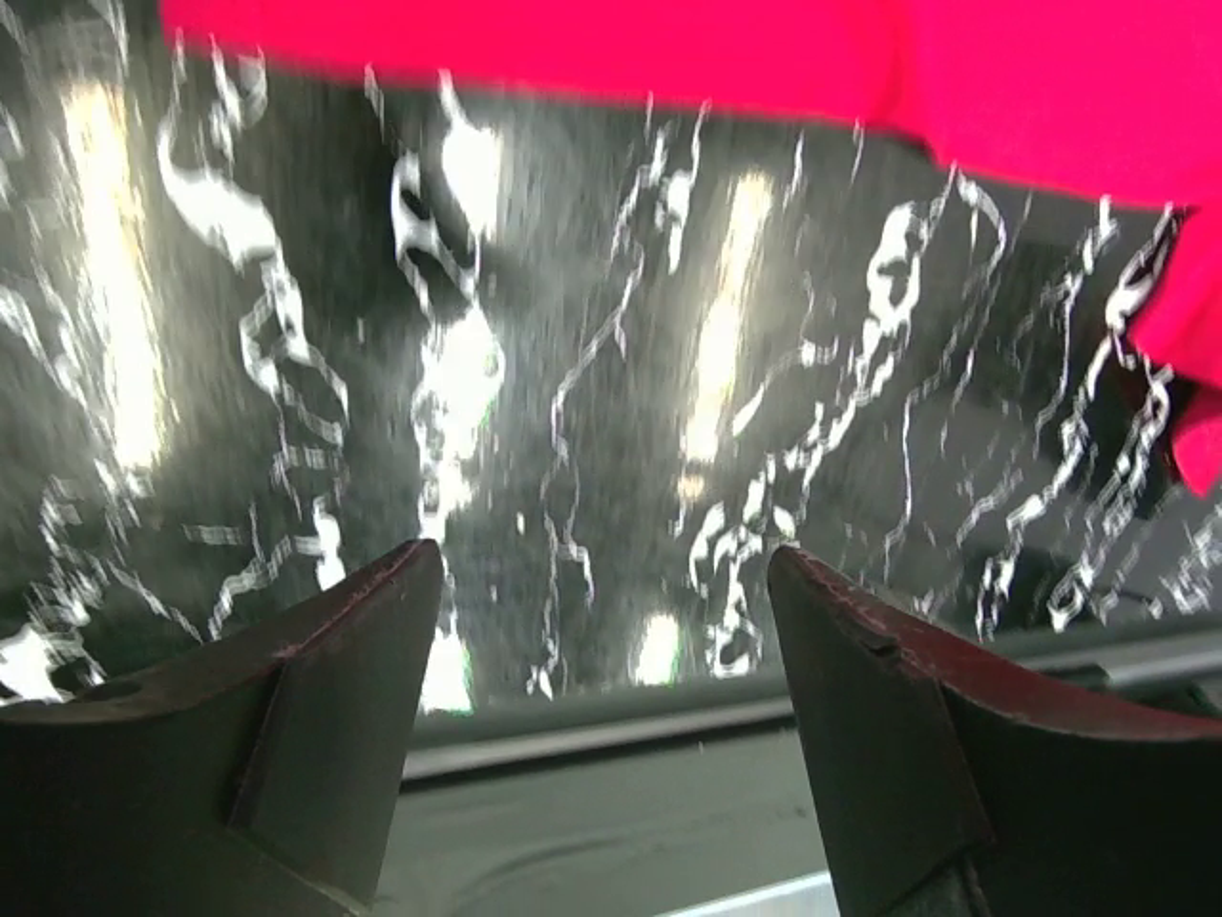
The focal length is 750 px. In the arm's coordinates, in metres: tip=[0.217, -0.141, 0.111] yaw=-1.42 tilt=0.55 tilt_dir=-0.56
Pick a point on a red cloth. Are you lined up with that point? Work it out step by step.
Red cloth: pixel (1079, 96)
Going straight down, the gripper lands at: (486, 390)
Offset right in the image ≈ 0.215 m
Offset up in the image ≈ 0.088 m
Image right, in the arm's axes = (cos(yaw), sin(yaw)) = (cos(-1.42), sin(-1.42)) = (0.150, -0.989)
Image up, in the arm's axes = (-sin(yaw), cos(yaw)) = (0.989, 0.150)
Move = offset right × image right + offset up × image up = 0.215 × (0.150, -0.989) + 0.088 × (0.989, 0.150) = (0.119, -0.199) m
Target = tip + move = (0.217, -0.141) + (0.119, -0.199) = (0.336, -0.340) m
Length of the move = √(0.119² + (-0.199)²) = 0.232 m
Lined up (within 0.02 m)? 0.232 ≥ 0.02, so no
